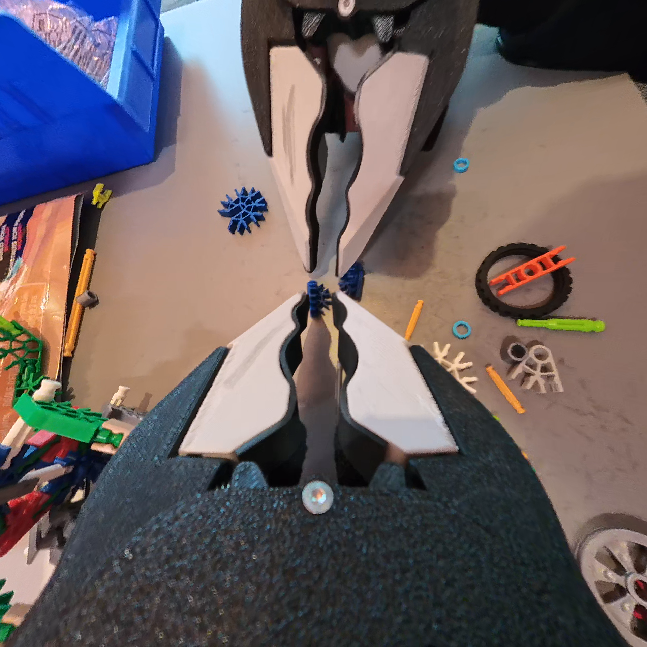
Q1. Tell me if pixel (33,570) is beyond 10 centimeters from the camera. Answer in JSON.
A1. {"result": true}

Q2. What depth would a depth sensor at the camera report for the small blue connector near (317,300), in centimeters? Answer in JSON.
A2. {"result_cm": 17}

Q3. Can you estimate how far the blue bin near (70,105) is from pixel (2,127), in centimeters? Answer in JSON.
A3. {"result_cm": 6}

Q4. How far is the blue bin near (70,105) from me, looking through this camera, in centimeters? Answer in JSON.
A4. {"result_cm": 19}

Q5. does the printed box near (31,280) exceed 10 centimeters in distance from the camera
Answer in JSON.
A5. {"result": true}

Q6. which is deeper pixel (482,282) or the blue snowflake connector near (243,210)
Answer in JSON.
A6. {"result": "blue snowflake connector near (243,210)"}

Q7. Depth reading at pixel (2,127), in centimeters? Answer in JSON.
A7. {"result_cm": 19}

